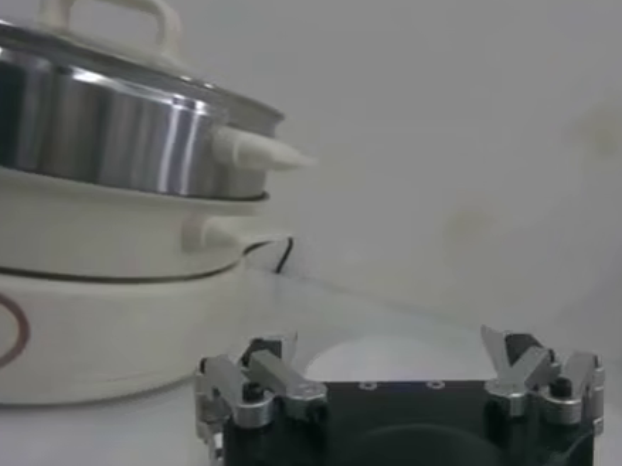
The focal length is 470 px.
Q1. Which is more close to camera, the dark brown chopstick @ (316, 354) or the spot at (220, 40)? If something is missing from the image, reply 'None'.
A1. None

